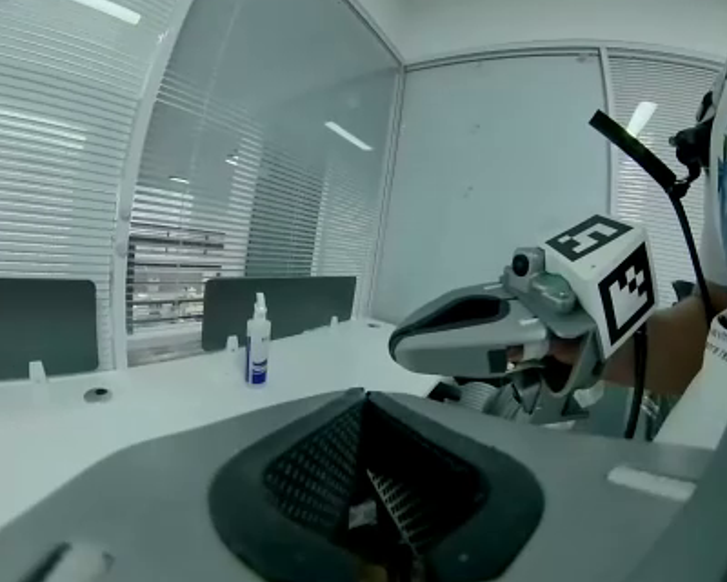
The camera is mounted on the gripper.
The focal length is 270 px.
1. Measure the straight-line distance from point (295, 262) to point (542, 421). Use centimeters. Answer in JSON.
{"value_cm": 104.2}
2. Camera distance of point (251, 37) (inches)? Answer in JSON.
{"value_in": 26.9}
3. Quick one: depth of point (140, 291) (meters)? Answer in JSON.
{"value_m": 0.663}
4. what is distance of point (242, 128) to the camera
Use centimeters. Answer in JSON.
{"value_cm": 78.4}
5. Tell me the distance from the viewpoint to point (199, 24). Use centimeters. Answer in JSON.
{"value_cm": 54.0}
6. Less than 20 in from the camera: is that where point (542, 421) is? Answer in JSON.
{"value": true}
